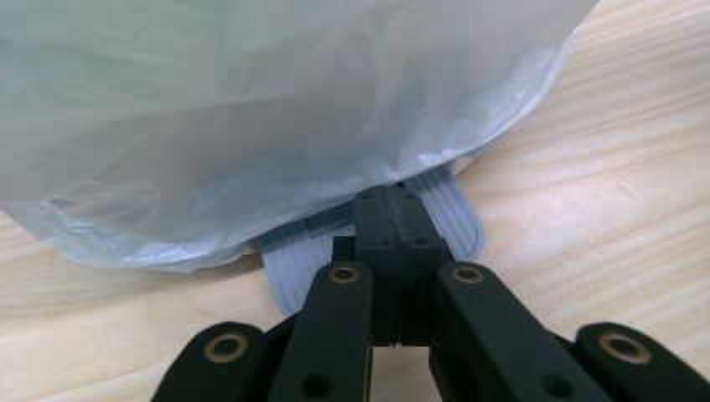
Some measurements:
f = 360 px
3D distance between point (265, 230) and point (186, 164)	3 centimetres
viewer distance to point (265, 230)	10 centimetres
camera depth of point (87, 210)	8 centimetres
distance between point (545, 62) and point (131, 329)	15 centimetres
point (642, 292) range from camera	11 centimetres
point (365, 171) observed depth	10 centimetres
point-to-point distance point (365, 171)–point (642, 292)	9 centimetres
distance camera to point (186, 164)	8 centimetres
